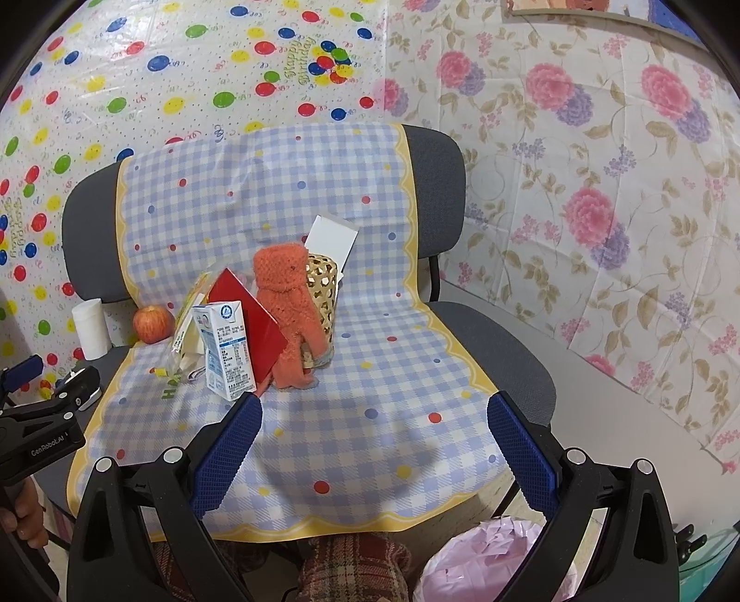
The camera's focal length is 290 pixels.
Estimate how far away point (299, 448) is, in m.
0.244
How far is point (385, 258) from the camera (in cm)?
52.9
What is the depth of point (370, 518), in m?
0.220
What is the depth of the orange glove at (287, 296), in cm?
31.4
